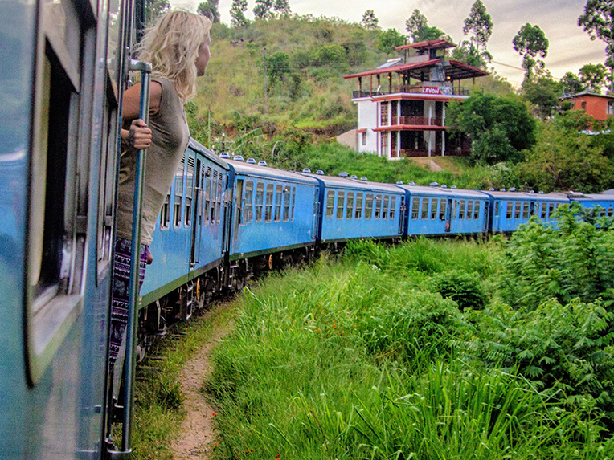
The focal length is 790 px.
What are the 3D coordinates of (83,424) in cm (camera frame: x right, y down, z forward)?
(-54, 47, 189)

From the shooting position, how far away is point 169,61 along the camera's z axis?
9.50 feet

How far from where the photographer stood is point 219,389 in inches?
259

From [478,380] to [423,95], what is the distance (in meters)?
50.7

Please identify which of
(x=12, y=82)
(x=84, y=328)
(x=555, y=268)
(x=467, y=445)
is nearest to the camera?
(x=12, y=82)

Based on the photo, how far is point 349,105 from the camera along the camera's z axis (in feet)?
220

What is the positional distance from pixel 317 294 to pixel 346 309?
674 millimetres

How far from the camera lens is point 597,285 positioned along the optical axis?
745 cm

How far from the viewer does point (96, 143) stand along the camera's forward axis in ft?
6.04

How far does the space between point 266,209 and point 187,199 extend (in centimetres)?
551

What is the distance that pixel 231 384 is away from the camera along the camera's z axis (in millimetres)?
6524

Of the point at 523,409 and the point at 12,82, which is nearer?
the point at 12,82

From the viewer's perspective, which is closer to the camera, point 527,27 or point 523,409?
point 523,409

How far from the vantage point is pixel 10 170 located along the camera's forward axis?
0.79 m

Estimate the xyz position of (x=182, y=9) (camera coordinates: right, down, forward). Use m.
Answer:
(-0.45, -0.81, 2.86)

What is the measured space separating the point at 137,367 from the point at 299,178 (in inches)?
372

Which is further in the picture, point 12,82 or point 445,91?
point 445,91

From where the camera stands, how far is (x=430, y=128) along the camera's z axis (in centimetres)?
5428

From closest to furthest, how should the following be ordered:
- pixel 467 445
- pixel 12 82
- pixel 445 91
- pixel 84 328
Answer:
pixel 12 82 < pixel 84 328 < pixel 467 445 < pixel 445 91

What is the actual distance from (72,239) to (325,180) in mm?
16726

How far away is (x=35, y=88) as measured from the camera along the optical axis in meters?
0.89

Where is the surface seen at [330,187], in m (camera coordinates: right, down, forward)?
(0.53, -0.97, 18.06)

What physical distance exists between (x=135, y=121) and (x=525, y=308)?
6.30 meters
